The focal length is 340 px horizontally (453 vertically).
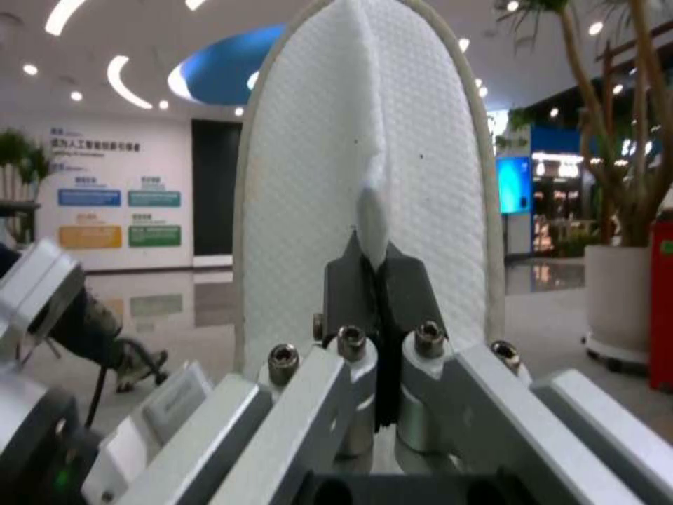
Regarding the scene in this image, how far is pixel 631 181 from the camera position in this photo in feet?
5.683

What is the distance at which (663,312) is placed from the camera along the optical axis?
146.6 centimetres

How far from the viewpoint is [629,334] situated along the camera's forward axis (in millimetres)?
1657

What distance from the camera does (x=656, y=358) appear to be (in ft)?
4.812

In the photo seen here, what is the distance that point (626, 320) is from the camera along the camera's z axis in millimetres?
1658

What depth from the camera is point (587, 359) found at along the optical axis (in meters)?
1.768

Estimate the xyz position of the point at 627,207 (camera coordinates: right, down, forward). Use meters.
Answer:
(1.502, -0.177, 1.730)

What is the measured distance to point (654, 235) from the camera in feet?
4.961

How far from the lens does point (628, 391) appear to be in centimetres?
142.8

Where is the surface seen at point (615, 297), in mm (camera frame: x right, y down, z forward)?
(1404, 166, 1683)

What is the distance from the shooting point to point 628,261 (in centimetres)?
162.2

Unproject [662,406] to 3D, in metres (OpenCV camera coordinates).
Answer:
(1.257, 0.442, 1.293)
